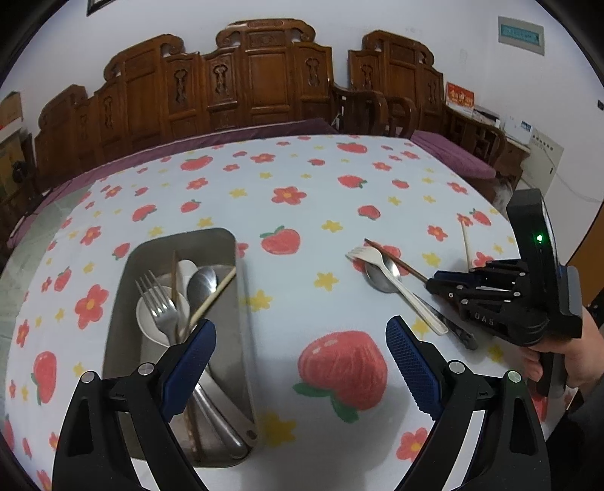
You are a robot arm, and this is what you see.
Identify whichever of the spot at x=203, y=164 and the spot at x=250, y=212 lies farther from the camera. the spot at x=203, y=164
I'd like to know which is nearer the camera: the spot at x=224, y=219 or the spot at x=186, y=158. the spot at x=224, y=219
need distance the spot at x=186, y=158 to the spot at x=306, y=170 32.0 cm
